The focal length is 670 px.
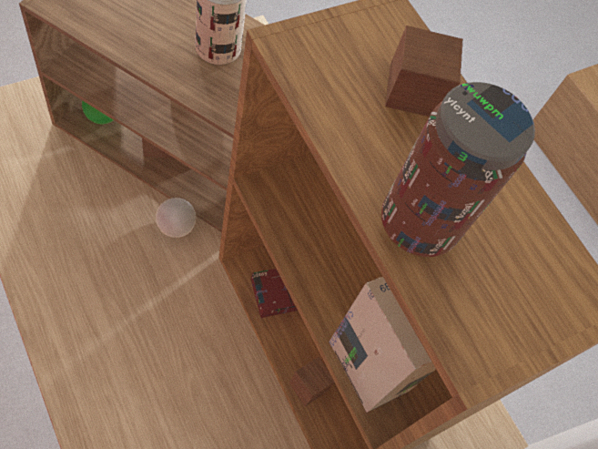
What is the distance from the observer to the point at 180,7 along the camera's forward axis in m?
1.005

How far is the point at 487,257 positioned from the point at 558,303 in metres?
0.071

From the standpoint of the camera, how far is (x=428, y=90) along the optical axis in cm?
62.6

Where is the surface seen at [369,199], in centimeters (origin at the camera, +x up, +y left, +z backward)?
(2.2, -6.2, -60.3)

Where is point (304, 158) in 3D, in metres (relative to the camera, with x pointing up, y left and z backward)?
(0.090, -0.007, -0.930)

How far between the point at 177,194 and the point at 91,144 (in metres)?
0.184

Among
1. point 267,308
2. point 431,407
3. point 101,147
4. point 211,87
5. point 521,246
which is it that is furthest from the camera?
point 101,147

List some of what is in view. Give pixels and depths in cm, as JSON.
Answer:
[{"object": "ball", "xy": [176, 217], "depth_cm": 109.3}, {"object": "can", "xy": [220, 15], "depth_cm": 87.6}, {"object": "box", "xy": [380, 347], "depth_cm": 67.5}, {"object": "block", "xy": [423, 70], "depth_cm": 61.1}]

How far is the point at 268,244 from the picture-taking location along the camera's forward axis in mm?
859

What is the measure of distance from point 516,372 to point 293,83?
0.330 m

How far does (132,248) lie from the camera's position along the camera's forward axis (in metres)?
1.123

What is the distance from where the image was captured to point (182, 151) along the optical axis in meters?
1.052

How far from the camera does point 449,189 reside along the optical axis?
48.8cm

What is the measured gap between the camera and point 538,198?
2.077 ft

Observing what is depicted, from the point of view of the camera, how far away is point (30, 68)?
2.373m

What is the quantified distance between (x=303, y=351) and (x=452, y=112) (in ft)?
2.215

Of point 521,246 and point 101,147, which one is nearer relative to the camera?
point 521,246
